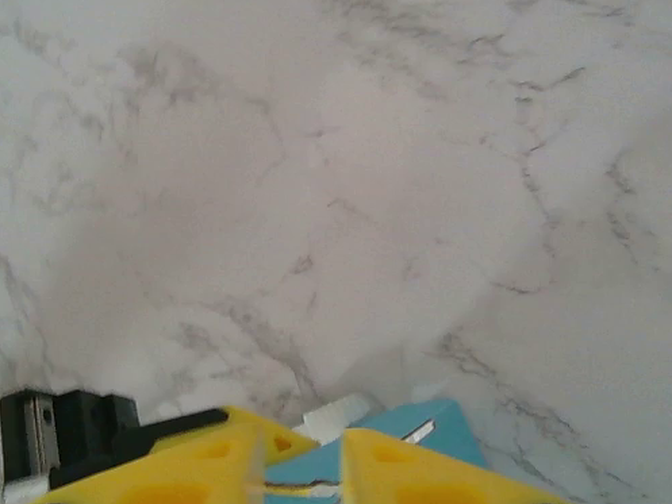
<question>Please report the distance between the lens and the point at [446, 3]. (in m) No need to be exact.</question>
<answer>Approx. 0.27 m</answer>
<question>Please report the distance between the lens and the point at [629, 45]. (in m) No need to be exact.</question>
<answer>Approx. 0.23 m</answer>
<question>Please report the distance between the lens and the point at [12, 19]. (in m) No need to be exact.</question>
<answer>Approx. 0.40 m</answer>
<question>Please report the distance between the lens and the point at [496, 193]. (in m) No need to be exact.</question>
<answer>Approx. 0.25 m</answer>
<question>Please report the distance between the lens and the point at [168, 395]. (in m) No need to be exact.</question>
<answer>Approx. 0.31 m</answer>
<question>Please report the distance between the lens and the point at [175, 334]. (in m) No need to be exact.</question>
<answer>Approx. 0.31 m</answer>
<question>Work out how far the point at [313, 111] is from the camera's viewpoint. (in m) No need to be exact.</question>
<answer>Approx. 0.29 m</answer>
